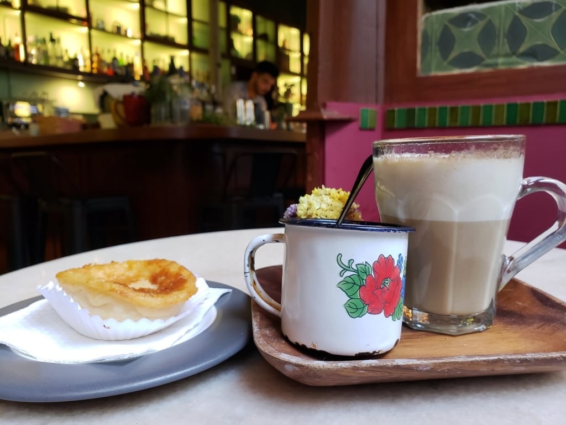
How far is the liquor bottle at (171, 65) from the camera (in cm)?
416.0
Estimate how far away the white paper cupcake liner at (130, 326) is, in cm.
45.9
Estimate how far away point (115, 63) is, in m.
4.871
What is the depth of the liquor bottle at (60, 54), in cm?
451.6
